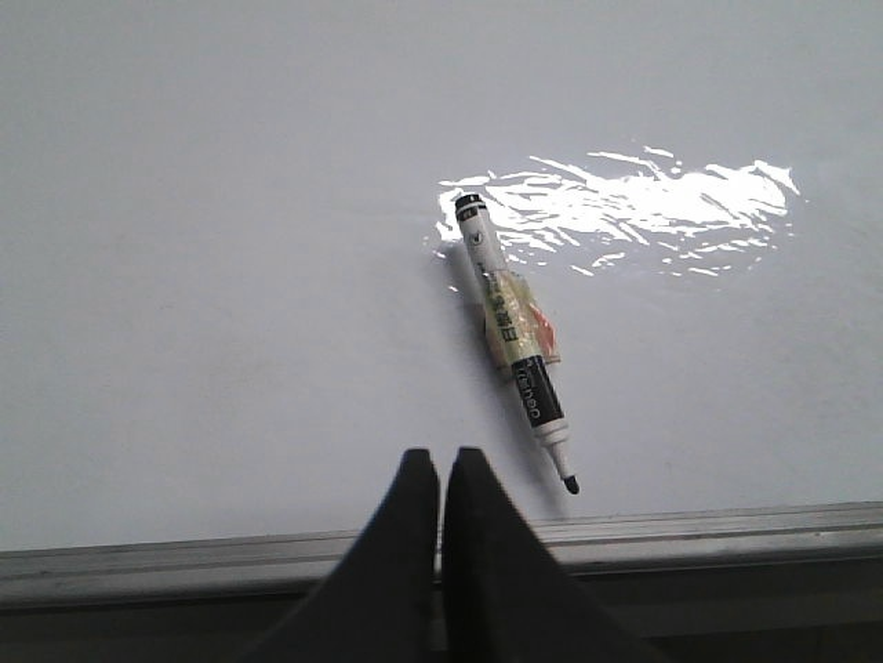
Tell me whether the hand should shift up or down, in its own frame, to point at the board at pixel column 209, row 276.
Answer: Down
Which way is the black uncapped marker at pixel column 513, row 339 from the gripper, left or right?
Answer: Right
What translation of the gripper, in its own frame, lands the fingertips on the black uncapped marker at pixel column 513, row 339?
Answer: Right by 0.033 m, then down by 0.043 m, then forward by 0.167 m
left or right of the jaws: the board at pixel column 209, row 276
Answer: Left
